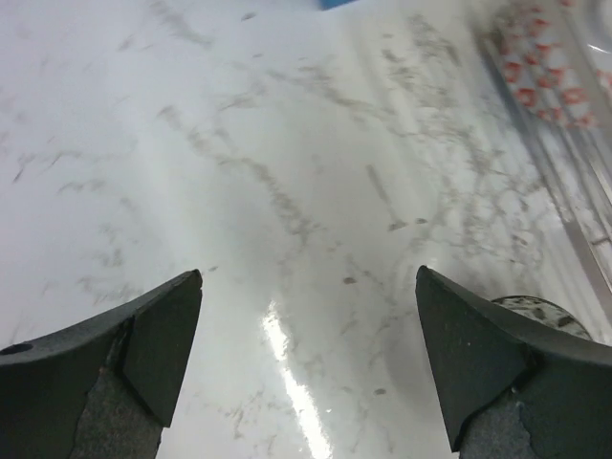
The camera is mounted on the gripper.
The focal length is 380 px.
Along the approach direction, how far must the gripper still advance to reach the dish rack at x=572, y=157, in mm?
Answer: 177 mm in the pointing direction.
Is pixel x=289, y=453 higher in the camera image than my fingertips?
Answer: No.
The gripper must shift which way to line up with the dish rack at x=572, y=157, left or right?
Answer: Pretty sure it's right.
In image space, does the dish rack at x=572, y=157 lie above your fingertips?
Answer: Yes.
